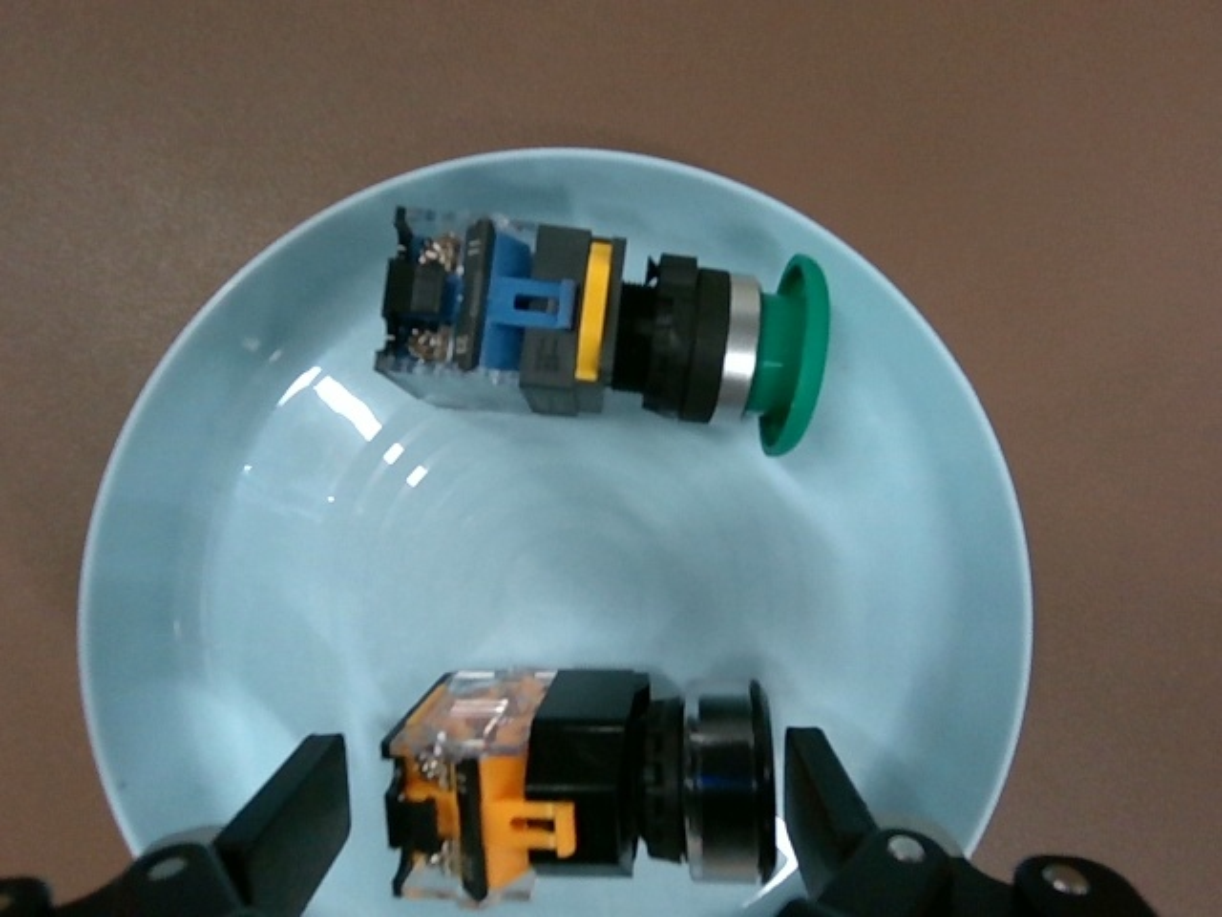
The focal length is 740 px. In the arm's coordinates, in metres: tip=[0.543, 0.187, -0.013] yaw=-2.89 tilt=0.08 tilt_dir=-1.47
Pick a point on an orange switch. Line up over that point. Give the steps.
Orange switch: at (573, 784)
Spot straight below the gripper: (570, 746)
Gap right in the picture ~ 0.003 m
Gap up in the picture ~ 0.011 m (as if seen from straight overhead; perspective puts the point's pixel below the landing spot)
Picture right, in the arm's axes = (cos(yaw), sin(yaw)) = (cos(-2.89), sin(-2.89)) = (-0.969, -0.249)
Picture up, in the arm's axes = (-sin(yaw), cos(yaw)) = (0.249, -0.969)
Move = gap right * picture right + gap up * picture up = 0.003 * (-0.969, -0.249) + 0.011 * (0.249, -0.969) = (0.000, -0.011) m
Goal = tip + move = (0.543, 0.187) + (0.000, -0.011) = (0.543, 0.176) m
Distance to move = sqrt(0.000**2 + (-0.011)**2) = 0.011 m
Lined up before the move (within 0.02 m)? 0.011 < 0.02, so yes
